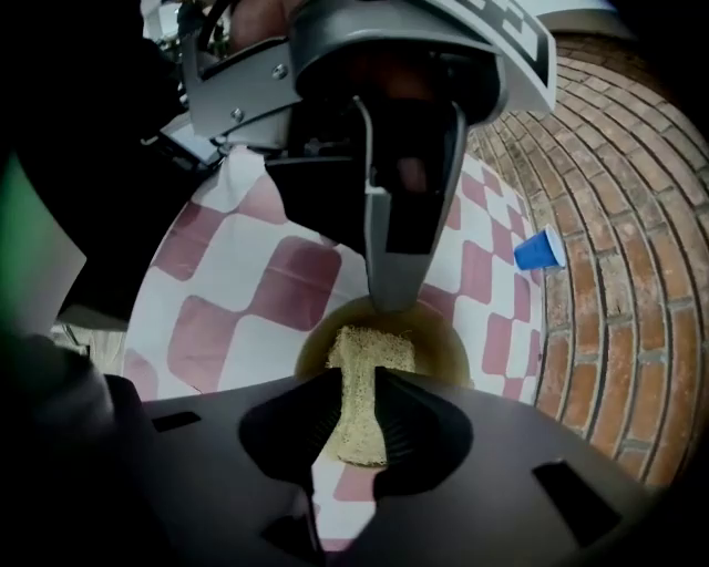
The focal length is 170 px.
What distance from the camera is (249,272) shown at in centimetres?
14.3

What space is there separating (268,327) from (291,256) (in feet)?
0.230

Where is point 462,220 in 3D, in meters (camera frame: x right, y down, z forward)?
(0.163, -0.099, 0.224)

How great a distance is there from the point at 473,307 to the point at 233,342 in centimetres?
27.1

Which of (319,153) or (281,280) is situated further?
(281,280)

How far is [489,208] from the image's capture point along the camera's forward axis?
25.8cm

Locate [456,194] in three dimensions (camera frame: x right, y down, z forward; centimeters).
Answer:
(17.1, -15.5, 24.1)

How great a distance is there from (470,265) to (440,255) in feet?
0.177

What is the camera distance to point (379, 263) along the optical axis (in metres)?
0.074

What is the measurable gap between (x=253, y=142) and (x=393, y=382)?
137 mm

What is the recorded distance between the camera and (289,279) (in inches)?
5.93

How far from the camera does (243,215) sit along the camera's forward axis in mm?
153

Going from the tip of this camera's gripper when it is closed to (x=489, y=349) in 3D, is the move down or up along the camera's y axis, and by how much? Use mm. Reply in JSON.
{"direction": "down", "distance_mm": 34}

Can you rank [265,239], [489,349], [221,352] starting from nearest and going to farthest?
[221,352]
[265,239]
[489,349]

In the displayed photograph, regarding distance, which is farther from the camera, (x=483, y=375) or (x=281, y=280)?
(x=483, y=375)

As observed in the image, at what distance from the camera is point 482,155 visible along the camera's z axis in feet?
1.879

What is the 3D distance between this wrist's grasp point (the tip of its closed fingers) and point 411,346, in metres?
0.056

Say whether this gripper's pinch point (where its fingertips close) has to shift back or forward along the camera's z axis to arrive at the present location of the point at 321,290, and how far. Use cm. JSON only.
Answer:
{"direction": "forward", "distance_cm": 4.8}

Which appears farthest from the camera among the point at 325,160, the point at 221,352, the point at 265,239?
the point at 265,239

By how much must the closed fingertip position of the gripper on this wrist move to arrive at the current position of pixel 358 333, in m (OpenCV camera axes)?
(0.008, -0.016, 0.017)

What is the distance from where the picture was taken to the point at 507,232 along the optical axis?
0.258m

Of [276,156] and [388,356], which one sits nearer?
[276,156]

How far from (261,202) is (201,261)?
9.1 centimetres

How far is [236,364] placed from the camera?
0.400 feet

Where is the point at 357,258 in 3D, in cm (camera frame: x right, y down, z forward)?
(0.1, -2.7, 17.0)

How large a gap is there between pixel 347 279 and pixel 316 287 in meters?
0.031

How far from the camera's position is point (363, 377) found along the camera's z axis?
0.363 ft
